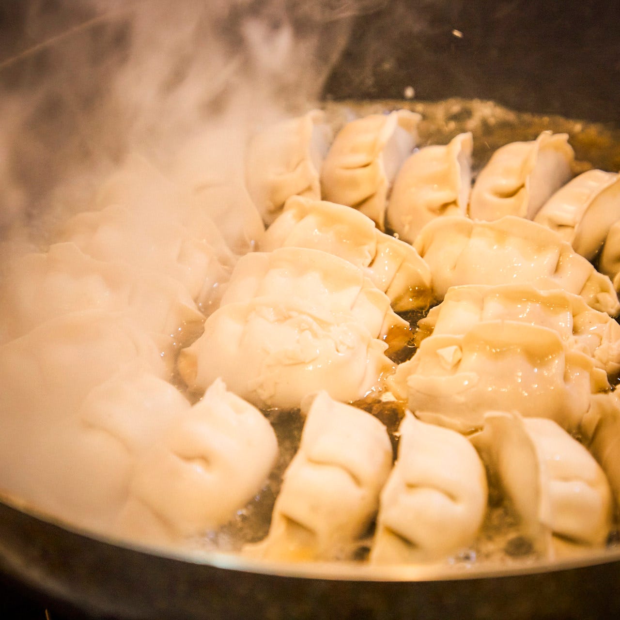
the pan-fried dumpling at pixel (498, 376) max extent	8.3 cm
